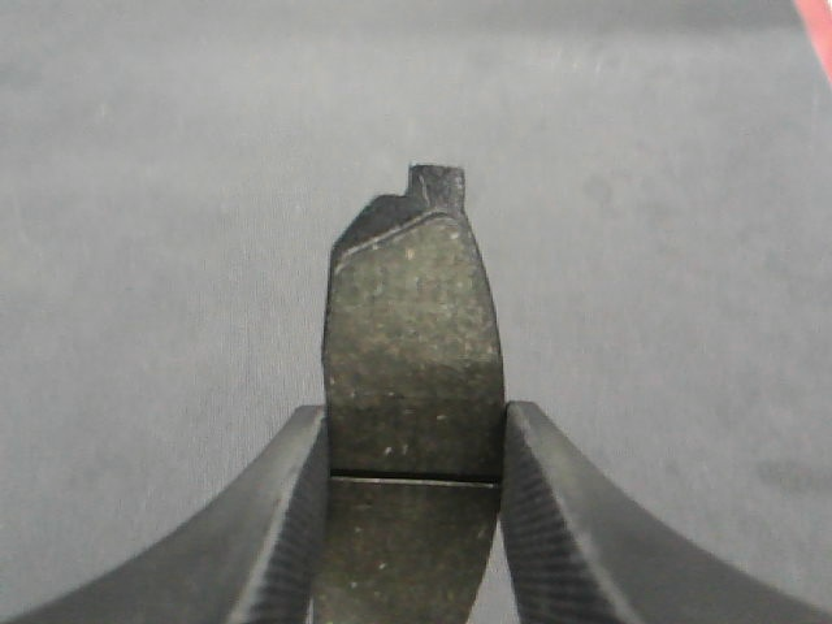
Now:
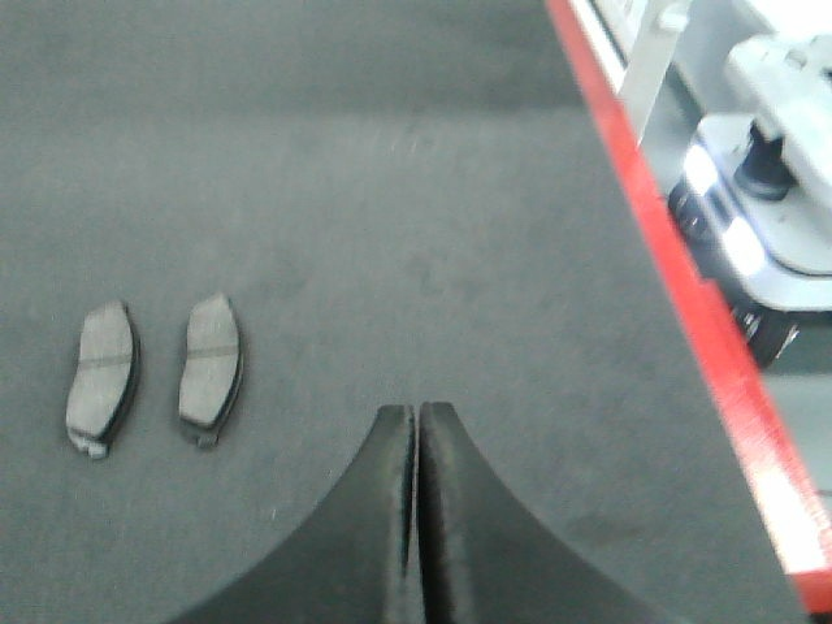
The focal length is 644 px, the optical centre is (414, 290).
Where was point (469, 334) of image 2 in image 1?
[654, 260]
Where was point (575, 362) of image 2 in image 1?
[778, 298]
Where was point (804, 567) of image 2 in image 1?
out of view
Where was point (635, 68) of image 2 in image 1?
out of view
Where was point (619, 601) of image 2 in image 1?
on the gripper
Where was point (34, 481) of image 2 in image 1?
[223, 354]
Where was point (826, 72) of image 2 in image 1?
out of view
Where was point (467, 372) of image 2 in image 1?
[649, 298]
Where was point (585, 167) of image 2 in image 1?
[800, 91]
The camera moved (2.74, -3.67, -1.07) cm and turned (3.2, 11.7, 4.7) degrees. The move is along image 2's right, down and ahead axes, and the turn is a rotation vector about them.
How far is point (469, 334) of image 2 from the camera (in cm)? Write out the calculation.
In image 1: (654, 260)
Lens distortion: small
Without the rotation = (654, 260) rotated by (-3.2, -11.7, -4.7) degrees = (511, 283)
Parallax in y = 283 − 334 = -51 px
Pixels from centre = 283 − 290 = -7 px
Depth = (focal length × move down − pixels from centre × move ahead) ÷ parallax = (644 × (-3.67) − (-7) × (-1.07)) ÷ (-51) = (-2363.48 − 7.49) ÷ (-51) = -2370.97 ÷ (-51) = 46.5 cm
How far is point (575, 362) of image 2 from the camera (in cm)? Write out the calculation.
In image 1: (778, 298)
Lens distortion: small
Without the rotation = (778, 298) rotated by (-3.2, -11.7, -4.7) degrees = (622, 310)
Parallax in y = 310 − 362 = -52 px
Pixels from centre = 310 − 290 = 20 px
Depth = (focal length × move down − pixels from centre × move ahead) ÷ parallax = (644 × (-3.67) − 20 × (-1.07)) ÷ (-52) = (-2363.48 − (-21.4)) ÷ (-52) = -2342.08 ÷ (-52) = 45.0 cm
